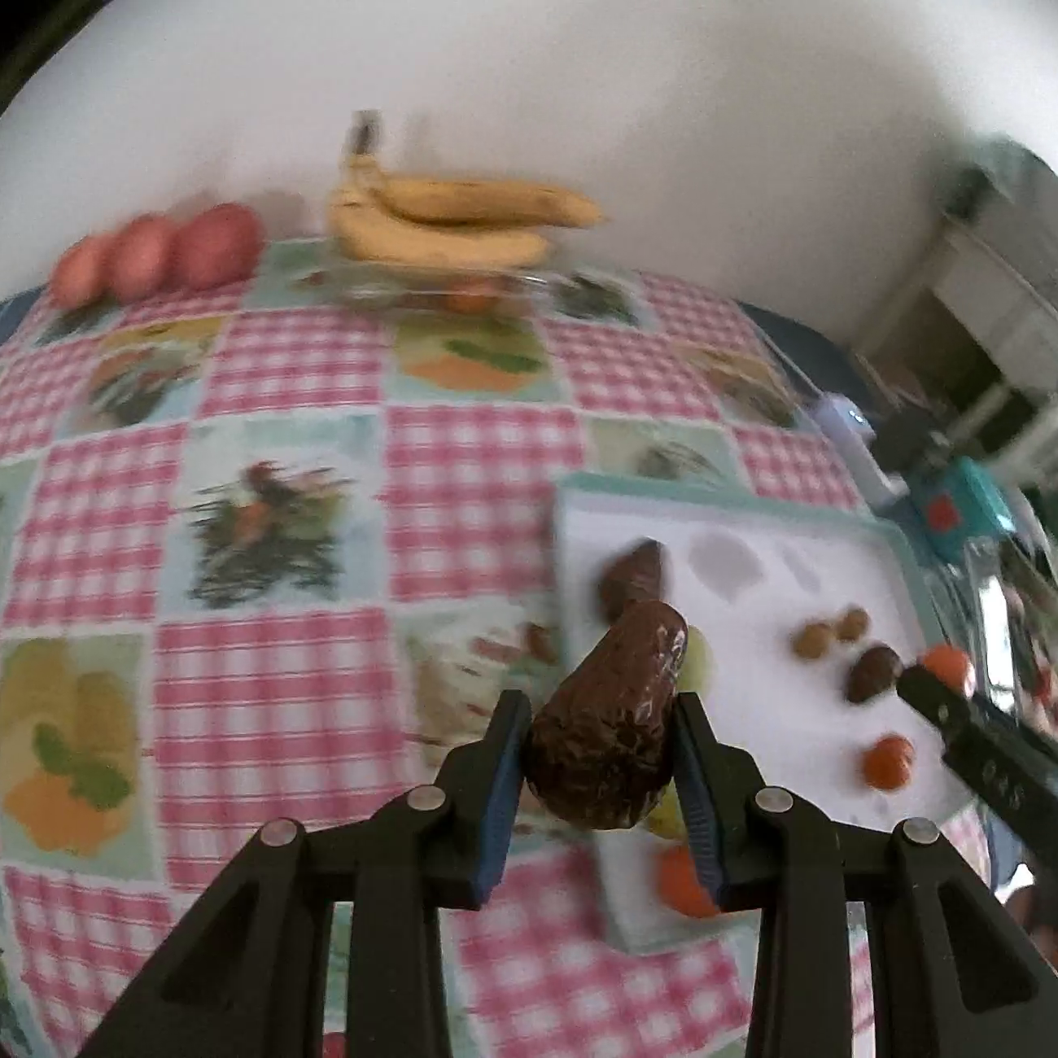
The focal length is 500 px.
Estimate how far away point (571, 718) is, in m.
0.10
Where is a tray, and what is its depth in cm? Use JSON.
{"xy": [821, 560], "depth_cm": 34.0}
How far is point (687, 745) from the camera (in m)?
0.10
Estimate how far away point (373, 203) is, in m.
0.24
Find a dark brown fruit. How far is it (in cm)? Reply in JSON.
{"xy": [595, 754], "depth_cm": 9.8}
